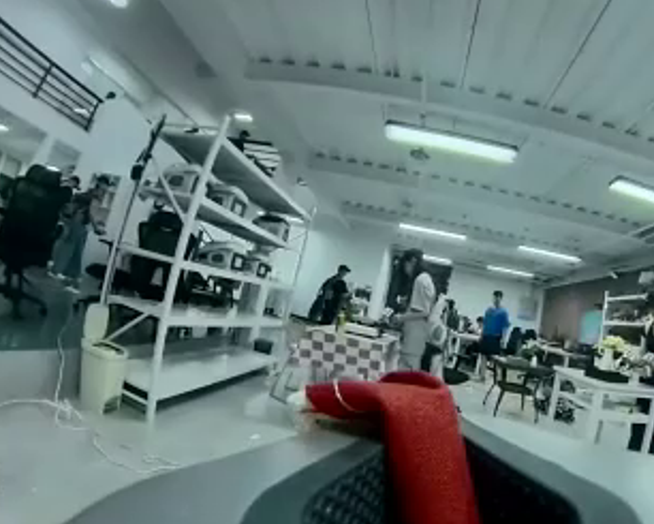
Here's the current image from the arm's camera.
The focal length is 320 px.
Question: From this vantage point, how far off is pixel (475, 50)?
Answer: 188.8 centimeters.

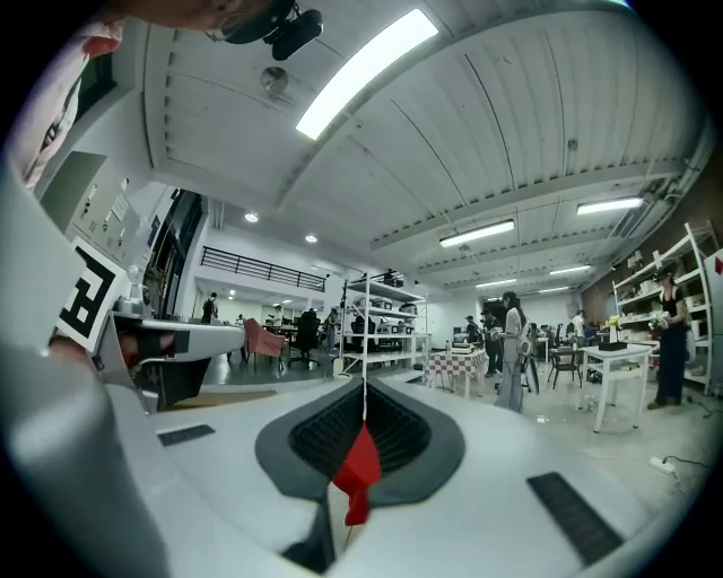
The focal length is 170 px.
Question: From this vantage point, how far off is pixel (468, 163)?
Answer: 151.0 centimeters.

